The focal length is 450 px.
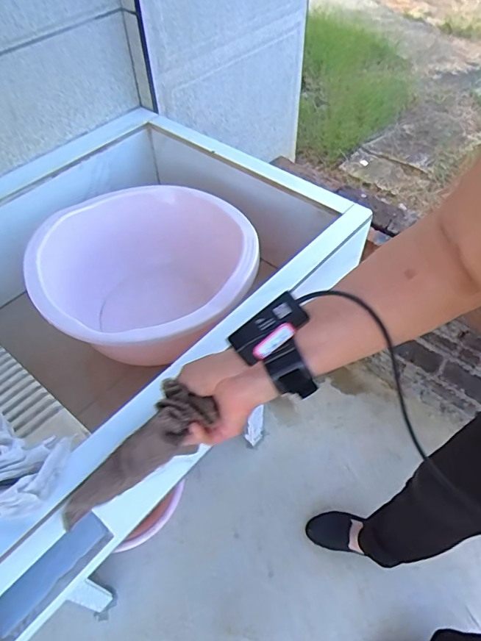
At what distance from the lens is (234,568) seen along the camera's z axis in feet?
3.554

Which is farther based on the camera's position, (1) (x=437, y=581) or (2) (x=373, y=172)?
(2) (x=373, y=172)

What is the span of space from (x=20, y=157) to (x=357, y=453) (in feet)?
3.602

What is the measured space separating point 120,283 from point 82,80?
376mm

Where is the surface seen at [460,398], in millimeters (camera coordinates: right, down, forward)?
(595, 212, 1210)

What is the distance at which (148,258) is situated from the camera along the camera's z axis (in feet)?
2.839

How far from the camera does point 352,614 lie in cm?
103.3

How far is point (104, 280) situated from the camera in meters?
0.847

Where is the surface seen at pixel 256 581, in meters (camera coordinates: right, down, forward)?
(0.038, 0.623, 1.070)

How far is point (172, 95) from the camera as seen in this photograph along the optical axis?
0.926 meters

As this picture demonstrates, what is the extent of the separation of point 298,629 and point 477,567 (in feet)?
1.526

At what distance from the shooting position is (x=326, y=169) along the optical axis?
257.4 cm

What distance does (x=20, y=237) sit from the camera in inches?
31.60

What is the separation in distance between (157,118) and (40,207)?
0.983 ft

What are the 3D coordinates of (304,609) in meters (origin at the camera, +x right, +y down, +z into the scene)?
(0.149, 0.670, 1.036)

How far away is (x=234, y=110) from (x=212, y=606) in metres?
1.174

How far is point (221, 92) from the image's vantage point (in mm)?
1027

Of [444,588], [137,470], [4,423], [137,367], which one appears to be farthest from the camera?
[444,588]

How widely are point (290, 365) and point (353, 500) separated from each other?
0.939 meters

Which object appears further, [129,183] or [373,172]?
[373,172]

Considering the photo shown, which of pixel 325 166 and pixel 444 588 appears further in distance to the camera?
pixel 325 166

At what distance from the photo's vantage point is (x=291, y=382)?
1.325ft

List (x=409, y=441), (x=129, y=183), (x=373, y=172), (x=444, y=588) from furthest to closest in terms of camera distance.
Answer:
(x=373, y=172)
(x=409, y=441)
(x=444, y=588)
(x=129, y=183)
